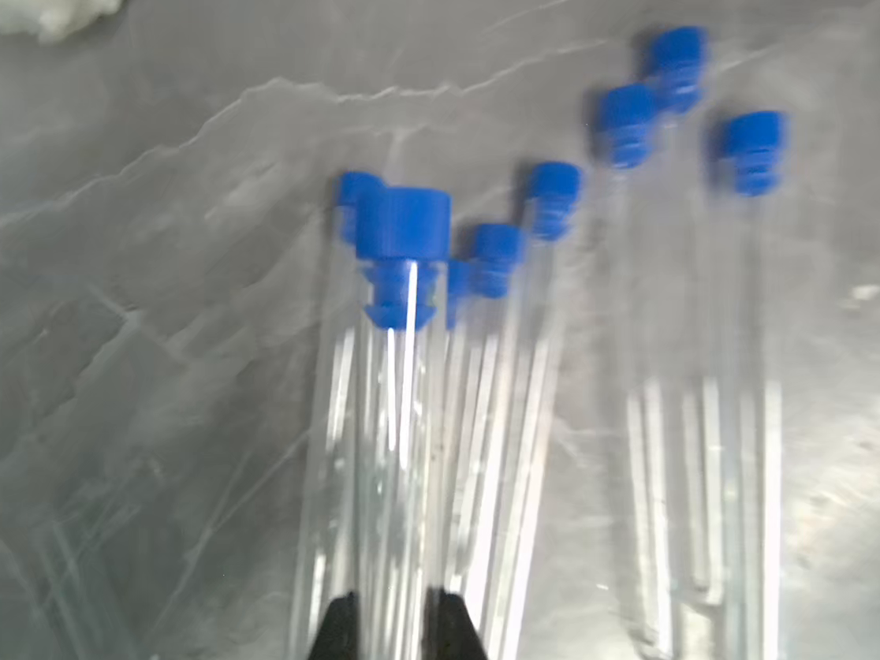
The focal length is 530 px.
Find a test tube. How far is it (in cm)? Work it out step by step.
Pixel: (412, 570)
Edges: (357, 489), (441, 491)
Size in the image = √((441 − 357)² + (491 − 489)²) = 84 px
Actual size ≈ 2.8 cm
Depth = focal length × actual size / size in the image = 530 × 2.8 / 84 = 17.7 cm
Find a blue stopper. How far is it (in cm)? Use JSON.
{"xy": [628, 107], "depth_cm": 16.4}
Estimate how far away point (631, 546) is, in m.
0.162
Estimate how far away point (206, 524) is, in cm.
18.5
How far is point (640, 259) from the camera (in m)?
0.167
